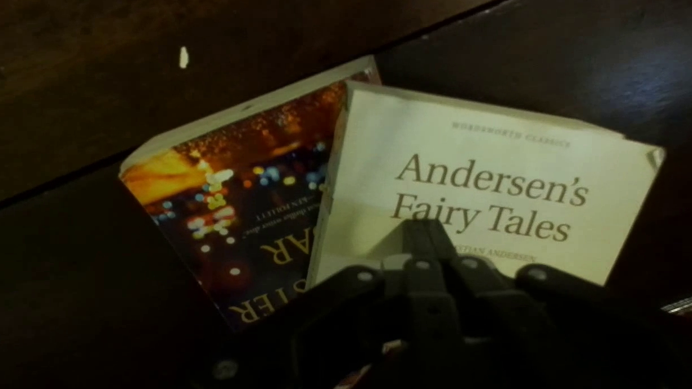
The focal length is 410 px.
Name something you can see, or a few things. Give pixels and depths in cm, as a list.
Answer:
- dark book (235, 210): 19.3 cm

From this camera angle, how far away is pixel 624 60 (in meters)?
0.20

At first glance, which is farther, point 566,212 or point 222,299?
point 222,299

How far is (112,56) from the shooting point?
175mm

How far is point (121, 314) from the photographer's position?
226mm

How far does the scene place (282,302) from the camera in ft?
0.71

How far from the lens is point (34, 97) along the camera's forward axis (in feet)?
0.59

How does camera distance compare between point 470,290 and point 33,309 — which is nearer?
point 470,290

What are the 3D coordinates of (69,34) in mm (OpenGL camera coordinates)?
(-113, 66, -172)

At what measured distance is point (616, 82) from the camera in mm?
202

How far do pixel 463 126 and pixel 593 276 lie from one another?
91mm

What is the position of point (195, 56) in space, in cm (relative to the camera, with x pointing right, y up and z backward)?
(-6.4, 5.9, -17.8)

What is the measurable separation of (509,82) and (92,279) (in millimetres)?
231

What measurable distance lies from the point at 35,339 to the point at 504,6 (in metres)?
0.29

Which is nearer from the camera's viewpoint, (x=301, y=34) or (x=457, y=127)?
(x=457, y=127)

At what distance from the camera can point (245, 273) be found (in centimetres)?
20.8

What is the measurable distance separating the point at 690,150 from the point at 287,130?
21.8 centimetres

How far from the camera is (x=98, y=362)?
0.24m
